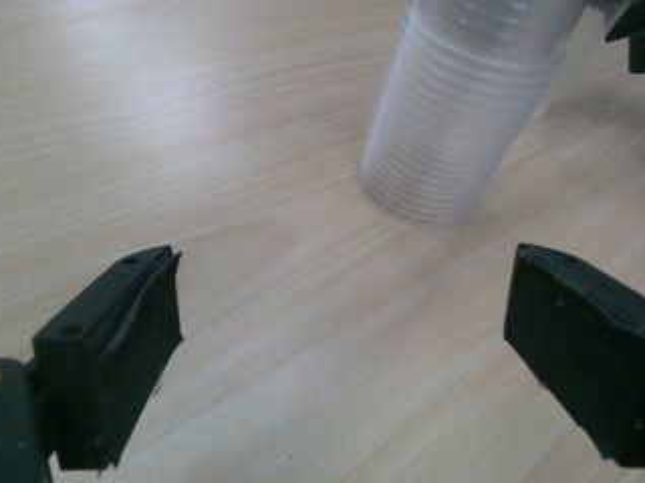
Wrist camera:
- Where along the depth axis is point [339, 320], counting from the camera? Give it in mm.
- 190 millimetres
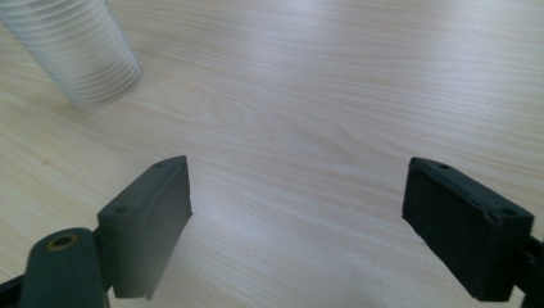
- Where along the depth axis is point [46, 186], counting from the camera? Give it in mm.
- 192 millimetres
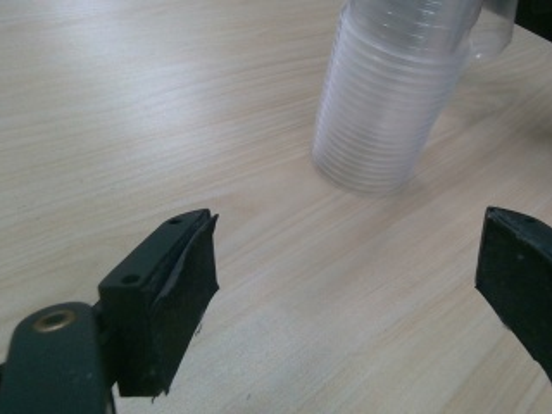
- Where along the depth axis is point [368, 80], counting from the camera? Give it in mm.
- 183 millimetres
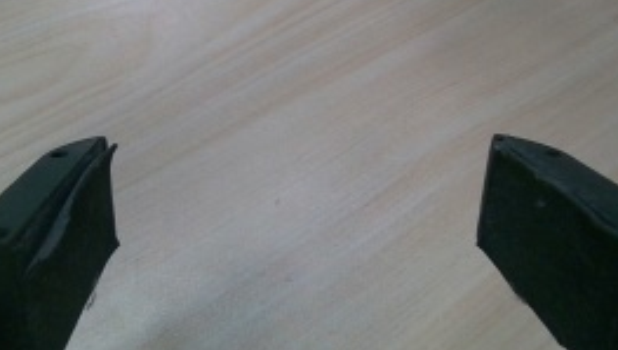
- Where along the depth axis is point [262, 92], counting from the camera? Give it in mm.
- 182 millimetres
